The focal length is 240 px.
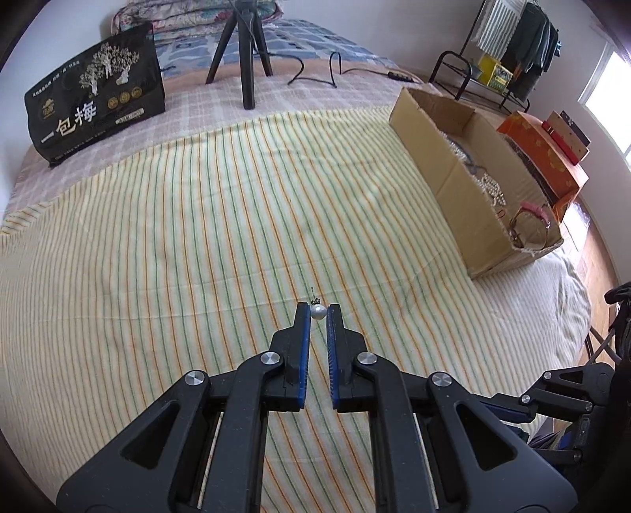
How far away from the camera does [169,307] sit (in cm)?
14.9

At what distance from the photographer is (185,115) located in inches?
10.36

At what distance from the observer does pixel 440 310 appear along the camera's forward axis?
0.600 ft

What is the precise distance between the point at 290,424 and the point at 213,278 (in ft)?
0.379

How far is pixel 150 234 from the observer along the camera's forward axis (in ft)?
0.564

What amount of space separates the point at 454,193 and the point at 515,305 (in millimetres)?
144

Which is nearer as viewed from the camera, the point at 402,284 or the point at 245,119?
the point at 402,284

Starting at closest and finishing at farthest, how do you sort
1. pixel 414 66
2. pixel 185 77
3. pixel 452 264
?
pixel 452 264 < pixel 185 77 < pixel 414 66

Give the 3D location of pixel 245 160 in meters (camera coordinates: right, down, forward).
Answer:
(-0.071, -0.089, 0.226)

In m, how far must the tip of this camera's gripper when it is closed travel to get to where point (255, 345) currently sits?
0.053

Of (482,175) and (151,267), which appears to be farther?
(482,175)

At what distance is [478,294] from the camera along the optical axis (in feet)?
0.644

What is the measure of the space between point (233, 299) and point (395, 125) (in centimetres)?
29.6

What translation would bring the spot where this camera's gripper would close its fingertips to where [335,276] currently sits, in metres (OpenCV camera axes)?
(0.015, -0.014, 0.052)

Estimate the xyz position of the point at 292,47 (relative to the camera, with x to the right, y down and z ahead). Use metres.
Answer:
(-0.070, -0.596, 0.536)

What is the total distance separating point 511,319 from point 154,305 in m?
0.329

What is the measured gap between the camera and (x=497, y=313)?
0.189 metres

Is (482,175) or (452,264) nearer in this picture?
(452,264)

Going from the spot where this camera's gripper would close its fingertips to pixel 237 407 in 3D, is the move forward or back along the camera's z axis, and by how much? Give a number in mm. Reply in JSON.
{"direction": "back", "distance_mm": 75}

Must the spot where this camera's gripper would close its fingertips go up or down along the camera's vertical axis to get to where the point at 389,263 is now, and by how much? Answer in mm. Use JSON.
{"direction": "up", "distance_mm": 23}

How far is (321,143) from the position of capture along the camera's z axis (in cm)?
25.8

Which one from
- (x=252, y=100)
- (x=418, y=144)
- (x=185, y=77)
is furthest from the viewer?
(x=185, y=77)

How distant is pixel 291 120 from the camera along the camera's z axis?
0.270 m

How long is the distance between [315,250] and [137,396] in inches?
7.03

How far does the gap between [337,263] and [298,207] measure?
60 mm

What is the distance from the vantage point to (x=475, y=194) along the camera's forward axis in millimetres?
181

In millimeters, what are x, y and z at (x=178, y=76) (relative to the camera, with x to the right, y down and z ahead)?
(-275, -345, 336)
